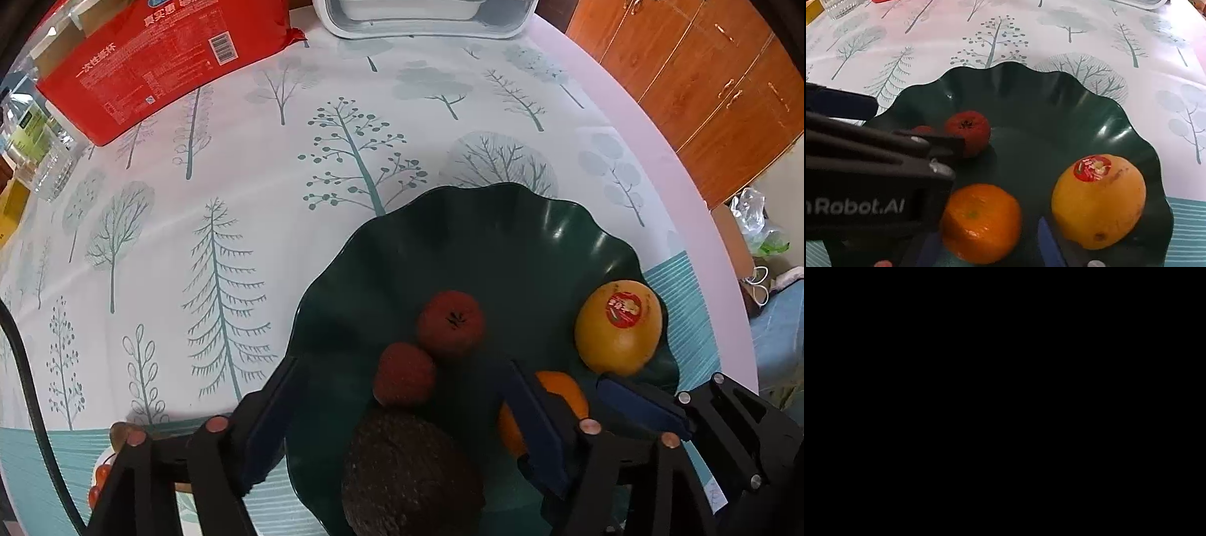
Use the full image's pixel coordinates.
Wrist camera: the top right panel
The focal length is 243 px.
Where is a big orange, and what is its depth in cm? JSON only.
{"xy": [982, 222], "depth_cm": 11.8}
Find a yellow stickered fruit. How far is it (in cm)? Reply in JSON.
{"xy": [1099, 200], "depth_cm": 10.5}
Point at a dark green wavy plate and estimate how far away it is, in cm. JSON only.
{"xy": [1126, 129], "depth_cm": 15.3}
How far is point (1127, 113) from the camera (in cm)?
18.9
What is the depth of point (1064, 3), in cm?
29.0
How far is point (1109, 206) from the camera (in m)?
0.103
